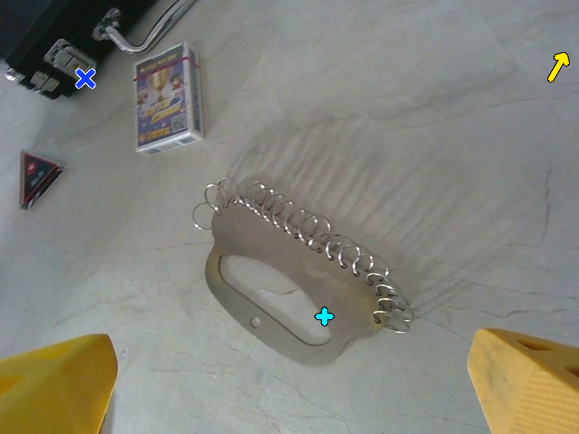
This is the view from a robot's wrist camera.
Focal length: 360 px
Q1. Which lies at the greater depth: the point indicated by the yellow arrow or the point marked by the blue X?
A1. the point marked by the blue X

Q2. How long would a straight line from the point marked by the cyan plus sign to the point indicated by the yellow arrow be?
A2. 220 millimetres

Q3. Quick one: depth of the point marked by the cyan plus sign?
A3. 241 millimetres

